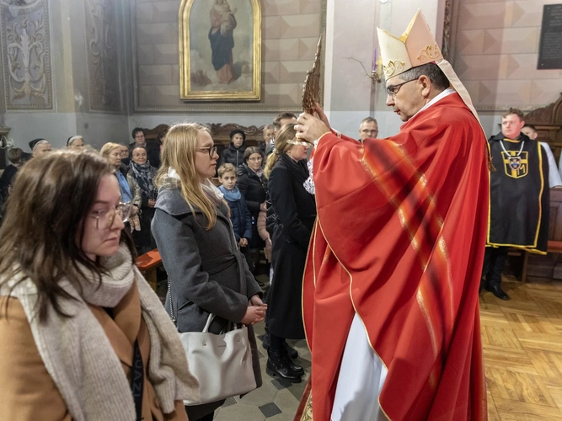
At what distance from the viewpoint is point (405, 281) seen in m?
1.62

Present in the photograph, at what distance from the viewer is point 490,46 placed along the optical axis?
6.05m

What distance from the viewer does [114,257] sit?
1.09m

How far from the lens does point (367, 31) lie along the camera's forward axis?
16.9ft

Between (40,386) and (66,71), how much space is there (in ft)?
21.1

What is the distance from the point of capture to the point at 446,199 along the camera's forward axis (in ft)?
5.45

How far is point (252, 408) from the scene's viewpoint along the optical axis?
8.51 feet

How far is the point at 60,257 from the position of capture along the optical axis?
0.92m

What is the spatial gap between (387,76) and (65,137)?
5.79m

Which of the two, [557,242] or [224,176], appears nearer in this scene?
[224,176]

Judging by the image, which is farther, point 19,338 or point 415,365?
point 415,365

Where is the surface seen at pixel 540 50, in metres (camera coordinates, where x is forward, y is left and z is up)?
(5.87, -3.43, 2.12)

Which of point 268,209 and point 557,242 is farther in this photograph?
point 557,242

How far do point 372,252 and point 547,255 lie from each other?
457 centimetres

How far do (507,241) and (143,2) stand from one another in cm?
674

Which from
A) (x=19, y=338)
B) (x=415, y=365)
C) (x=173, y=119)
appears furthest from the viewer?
(x=173, y=119)

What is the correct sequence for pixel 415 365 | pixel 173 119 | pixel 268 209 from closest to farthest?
pixel 415 365 < pixel 268 209 < pixel 173 119

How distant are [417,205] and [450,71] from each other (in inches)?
24.8

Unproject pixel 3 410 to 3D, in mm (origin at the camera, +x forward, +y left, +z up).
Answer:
(847, 547, -395)

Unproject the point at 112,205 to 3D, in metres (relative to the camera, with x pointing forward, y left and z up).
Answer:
(1.00, 0.39, 0.01)

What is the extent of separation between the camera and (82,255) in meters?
0.96

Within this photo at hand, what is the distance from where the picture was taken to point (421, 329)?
1.56 metres

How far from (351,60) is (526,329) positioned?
134 inches
